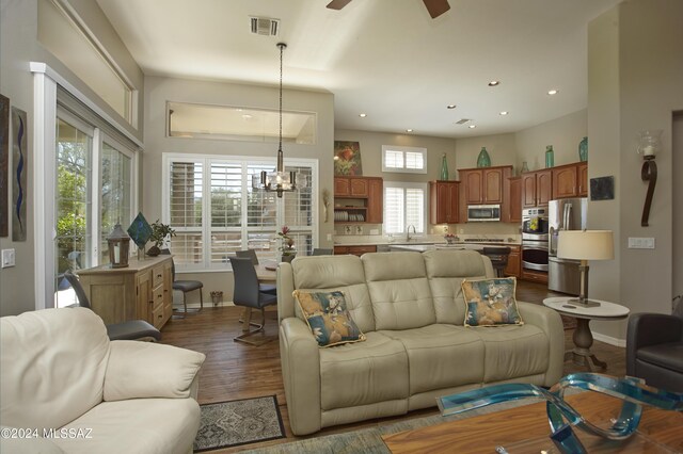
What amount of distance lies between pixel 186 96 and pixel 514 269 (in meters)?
7.42

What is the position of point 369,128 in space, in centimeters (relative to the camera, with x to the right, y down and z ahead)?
(68, -237, 806)

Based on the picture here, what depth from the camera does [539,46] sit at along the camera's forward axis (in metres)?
4.28

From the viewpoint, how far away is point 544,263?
6.77 metres

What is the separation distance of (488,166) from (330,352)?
7.41 meters

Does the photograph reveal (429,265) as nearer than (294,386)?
No

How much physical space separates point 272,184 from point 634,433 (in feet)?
12.4

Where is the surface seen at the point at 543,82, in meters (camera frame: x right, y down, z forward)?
(3.26, -2.33, 5.41)

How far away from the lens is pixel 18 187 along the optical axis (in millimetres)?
2096

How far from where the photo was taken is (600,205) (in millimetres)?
3766

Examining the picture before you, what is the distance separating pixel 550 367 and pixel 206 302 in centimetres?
469

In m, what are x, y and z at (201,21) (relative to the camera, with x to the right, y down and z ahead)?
(-1.57, -2.30, 3.76)

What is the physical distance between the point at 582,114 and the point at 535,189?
165 cm

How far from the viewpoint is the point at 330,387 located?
6.76 feet

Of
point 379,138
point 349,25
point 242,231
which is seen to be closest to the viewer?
point 349,25

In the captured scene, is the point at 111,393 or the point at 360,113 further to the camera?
the point at 360,113

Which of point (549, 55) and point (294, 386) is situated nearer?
point (294, 386)

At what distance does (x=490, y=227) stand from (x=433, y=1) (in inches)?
277

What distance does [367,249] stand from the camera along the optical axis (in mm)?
7922

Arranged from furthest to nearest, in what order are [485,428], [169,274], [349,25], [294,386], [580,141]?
[580,141], [169,274], [349,25], [294,386], [485,428]

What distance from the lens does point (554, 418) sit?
134 cm

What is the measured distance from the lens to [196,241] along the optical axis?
5.35 metres

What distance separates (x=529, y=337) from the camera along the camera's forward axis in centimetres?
254
